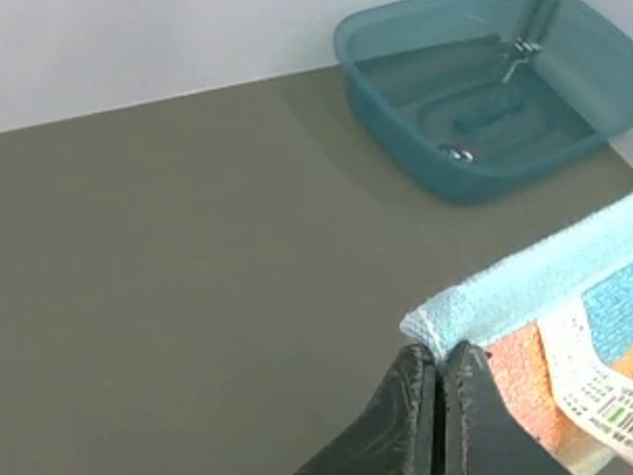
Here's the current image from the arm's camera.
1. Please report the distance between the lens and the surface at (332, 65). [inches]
Maybe 35.3 in.
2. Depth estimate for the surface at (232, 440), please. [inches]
It's roughly 23.0 in from the lens.
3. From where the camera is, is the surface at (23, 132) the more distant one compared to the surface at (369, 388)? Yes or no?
Yes.
